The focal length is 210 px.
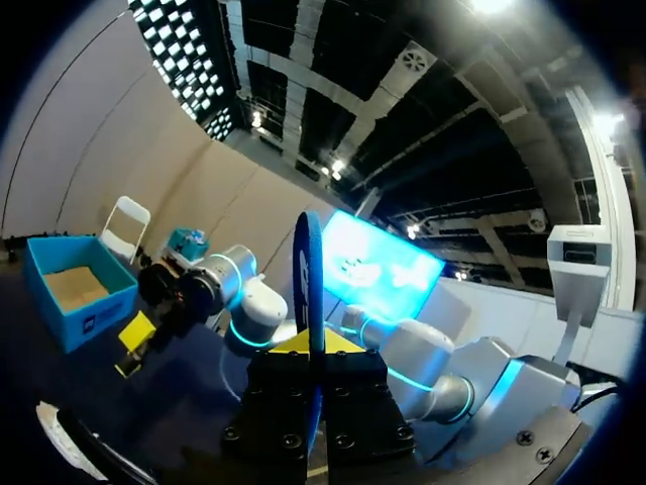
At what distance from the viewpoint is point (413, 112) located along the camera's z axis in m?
4.048

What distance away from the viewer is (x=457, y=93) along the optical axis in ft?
9.344

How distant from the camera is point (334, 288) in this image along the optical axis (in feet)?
5.560

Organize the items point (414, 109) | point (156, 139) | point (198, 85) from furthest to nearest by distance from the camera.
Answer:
point (198, 85), point (414, 109), point (156, 139)

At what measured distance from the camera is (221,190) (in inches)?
86.23

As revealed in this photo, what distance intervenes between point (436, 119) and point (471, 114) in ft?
3.083

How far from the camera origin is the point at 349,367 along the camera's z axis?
0.254ft

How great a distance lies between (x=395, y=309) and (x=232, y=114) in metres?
9.013

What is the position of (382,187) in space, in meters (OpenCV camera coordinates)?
(2.242, -2.215, 7.439)

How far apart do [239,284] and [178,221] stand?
2348 millimetres

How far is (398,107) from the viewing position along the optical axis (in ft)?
13.685

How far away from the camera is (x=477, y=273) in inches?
274.76

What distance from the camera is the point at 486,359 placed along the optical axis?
0.339m

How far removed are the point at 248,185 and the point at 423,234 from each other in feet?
25.403

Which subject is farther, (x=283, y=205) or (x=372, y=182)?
(x=372, y=182)

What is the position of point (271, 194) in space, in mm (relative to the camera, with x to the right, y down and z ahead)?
(-538, -569, 2202)

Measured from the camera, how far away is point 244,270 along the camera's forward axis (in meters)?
0.430

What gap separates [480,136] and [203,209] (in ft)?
18.076

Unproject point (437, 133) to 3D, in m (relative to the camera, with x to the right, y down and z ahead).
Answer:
(2.853, -2.787, 4.131)

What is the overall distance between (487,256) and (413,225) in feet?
10.853

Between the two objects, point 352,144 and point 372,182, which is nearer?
point 352,144

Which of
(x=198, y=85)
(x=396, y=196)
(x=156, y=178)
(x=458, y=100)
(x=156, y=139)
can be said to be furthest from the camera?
(x=396, y=196)

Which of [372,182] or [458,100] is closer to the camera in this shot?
[458,100]
